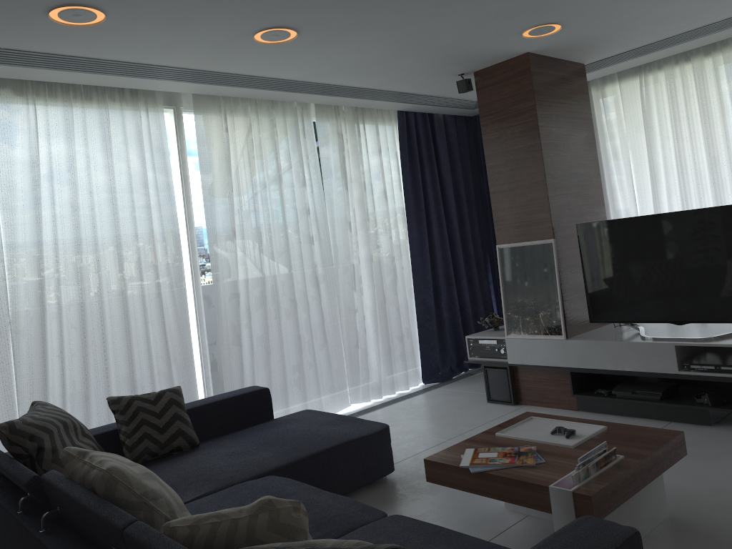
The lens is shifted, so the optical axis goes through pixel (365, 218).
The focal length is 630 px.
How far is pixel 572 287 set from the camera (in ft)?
14.8

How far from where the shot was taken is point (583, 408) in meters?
4.35

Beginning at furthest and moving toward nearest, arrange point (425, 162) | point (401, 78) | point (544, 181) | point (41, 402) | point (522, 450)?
1. point (425, 162)
2. point (401, 78)
3. point (544, 181)
4. point (41, 402)
5. point (522, 450)

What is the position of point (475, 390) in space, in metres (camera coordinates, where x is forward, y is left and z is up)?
(5.34, -0.92, -1.46)

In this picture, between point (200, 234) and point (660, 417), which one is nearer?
point (660, 417)

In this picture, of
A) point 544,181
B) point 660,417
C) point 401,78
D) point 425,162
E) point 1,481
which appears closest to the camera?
point 1,481

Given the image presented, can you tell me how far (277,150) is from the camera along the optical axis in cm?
497

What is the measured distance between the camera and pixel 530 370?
465cm

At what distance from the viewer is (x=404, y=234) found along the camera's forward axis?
585cm

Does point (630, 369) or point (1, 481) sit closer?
point (1, 481)

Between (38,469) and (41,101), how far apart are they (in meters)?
2.29

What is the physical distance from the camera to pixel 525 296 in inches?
182

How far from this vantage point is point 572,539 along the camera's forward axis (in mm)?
1568

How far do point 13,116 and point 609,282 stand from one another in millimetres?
3980

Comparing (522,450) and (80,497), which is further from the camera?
(522,450)

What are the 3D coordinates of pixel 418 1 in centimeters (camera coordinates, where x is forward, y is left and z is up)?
(332, -28, 114)

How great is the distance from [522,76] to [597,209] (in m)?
1.21

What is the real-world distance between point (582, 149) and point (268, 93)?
2.44 meters

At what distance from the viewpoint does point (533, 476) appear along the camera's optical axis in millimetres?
2433

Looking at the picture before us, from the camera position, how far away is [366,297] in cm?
548

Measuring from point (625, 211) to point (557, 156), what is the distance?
138 centimetres

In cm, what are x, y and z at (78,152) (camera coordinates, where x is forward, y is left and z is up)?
(408, 186, 42)

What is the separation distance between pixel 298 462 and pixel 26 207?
2260 mm
